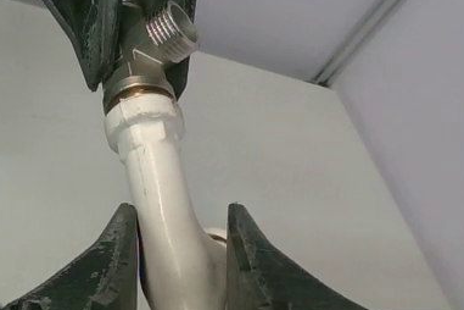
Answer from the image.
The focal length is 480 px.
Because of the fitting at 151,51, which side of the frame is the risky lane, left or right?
Left.
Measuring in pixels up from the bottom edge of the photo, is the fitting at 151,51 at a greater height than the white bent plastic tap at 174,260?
Yes.
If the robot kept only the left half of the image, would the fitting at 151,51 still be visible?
Yes.
